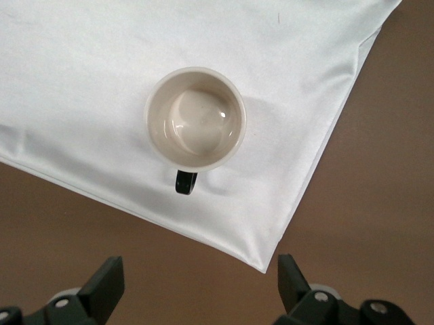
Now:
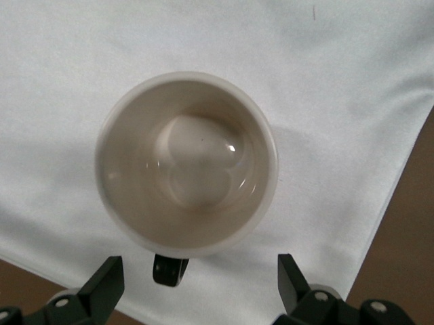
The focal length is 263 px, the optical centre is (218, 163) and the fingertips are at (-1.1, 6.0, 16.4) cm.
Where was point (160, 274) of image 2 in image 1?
[180, 187]
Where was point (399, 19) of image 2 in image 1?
[333, 25]
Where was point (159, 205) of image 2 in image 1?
[175, 149]
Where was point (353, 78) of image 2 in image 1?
[303, 65]
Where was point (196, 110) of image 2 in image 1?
[197, 87]
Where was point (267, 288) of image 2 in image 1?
[244, 205]
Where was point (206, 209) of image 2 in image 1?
[205, 153]
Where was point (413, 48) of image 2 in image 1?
[340, 46]
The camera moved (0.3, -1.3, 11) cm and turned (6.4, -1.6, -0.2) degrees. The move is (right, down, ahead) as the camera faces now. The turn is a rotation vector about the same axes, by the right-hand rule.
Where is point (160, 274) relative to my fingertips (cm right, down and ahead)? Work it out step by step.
In image 1: (180, 187)
Lens distortion: small
Without the rotation = (180, 187) rotated by (-6.4, 1.6, 0.2) degrees = (187, 217)
Disparity in y = 217 - 274 = -57 px
Pixels from centre = 217 - 163 = 54 px
Depth = (focal length · move down - pixels from centre · move ahead) / disparity = (263 · (-1.3) - 54 · 11) / (-57) = (-341.9 - 594) / (-57) = -935.9 / (-57) = 16.4 cm
Right of the camera = (x - centre x) · depth / focal length = (160 - 218) · 16.4 / 263 = -3.6 cm
Down from the camera = (y - centre y) · depth / focal length = (274 - 163) · 16.4 / 263 = 6.9 cm
Offset = (right, down, depth) - fingertips = (-3.6, 6.9, 16.4) - (-1.1, 6.0, 16.4) = (-2.5, 0.9, 0.0) cm
Would closing now pinch that exact spot? maybe
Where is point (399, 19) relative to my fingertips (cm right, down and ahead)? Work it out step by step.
In image 1: (333, 25)
Lens distortion: small
Without the rotation = (333, 25) rotated by (-6.4, 1.6, 0.2) degrees = (336, 60)
Disparity in x = 336 - 399 = -63 px
Pixels from centre = 336 - 218 = 118 px
Depth = (focal length · move right - pixels from centre · move ahead) / disparity = (263 · 0.3 - 118 · 11) / (-63) = (78.9 - 1298) / (-63) = -1219.1 / (-63) = 19.4 cm
Right of the camera ≈ 13.5 cm
Down from the camera ≈ -10.8 cm
Offset = (right, down, depth) - fingertips = (13.5, -10.8, 19.4) - (-1.1, 6.0, 16.4) = (14.6, -16.8, 3.0) cm
Would closing now pinch that exact spot? no
